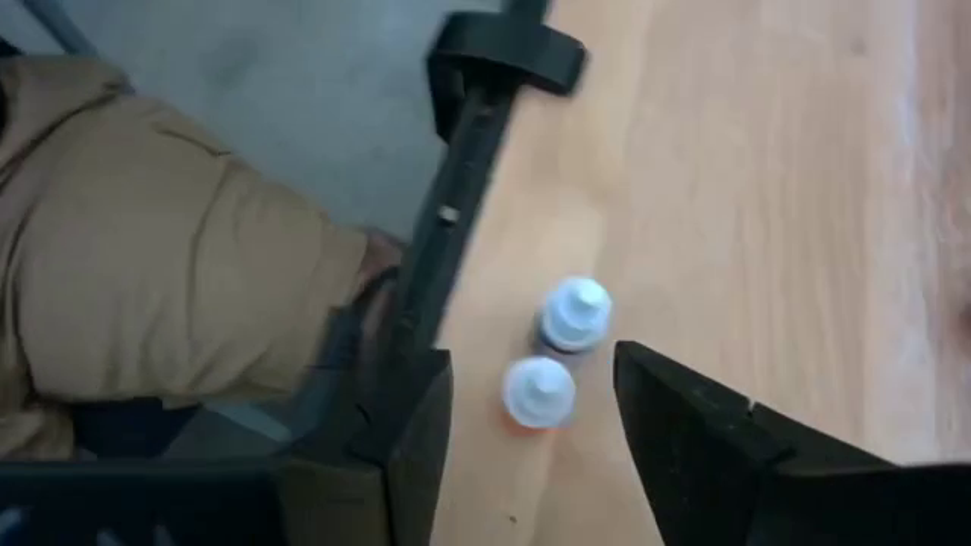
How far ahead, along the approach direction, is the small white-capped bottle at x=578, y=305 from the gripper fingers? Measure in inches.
Around 0.5 inches to go.
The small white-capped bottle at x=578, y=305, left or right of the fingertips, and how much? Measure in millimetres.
About 11 millimetres right, I think.
